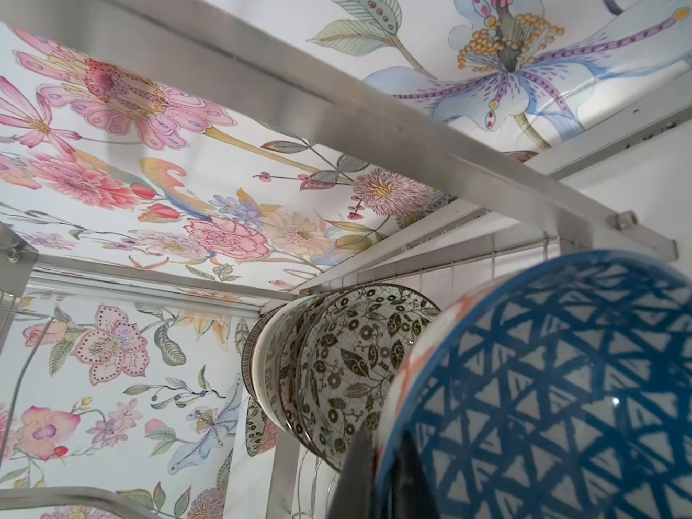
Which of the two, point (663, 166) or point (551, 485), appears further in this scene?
point (663, 166)

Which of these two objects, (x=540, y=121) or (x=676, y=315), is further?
(x=540, y=121)

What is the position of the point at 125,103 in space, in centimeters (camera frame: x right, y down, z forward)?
(-18.7, -12.6, 31.6)

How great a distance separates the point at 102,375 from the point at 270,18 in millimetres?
902

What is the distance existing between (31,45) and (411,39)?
271mm

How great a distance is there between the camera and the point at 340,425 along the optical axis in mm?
255

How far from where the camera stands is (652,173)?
18.2cm

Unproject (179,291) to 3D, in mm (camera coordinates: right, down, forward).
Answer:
(-409, 72, 924)

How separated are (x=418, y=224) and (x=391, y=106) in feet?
1.081

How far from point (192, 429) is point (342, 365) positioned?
817mm

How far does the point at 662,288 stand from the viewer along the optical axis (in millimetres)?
101

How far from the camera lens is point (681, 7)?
0.174 meters

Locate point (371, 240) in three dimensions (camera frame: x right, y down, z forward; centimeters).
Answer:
(3.8, -2.7, 49.8)

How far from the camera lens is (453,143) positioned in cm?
10.2

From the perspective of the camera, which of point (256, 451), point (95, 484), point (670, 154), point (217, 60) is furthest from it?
point (95, 484)

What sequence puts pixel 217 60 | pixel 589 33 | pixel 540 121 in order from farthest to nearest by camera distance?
pixel 540 121 > pixel 589 33 > pixel 217 60

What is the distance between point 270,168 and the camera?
38.6 cm

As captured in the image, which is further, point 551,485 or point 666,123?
point 666,123

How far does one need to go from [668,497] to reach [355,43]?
0.263m

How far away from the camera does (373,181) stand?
1.241ft

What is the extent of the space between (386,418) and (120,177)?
1.516 feet

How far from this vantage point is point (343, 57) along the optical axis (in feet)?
0.802

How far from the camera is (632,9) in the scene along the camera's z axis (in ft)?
0.594
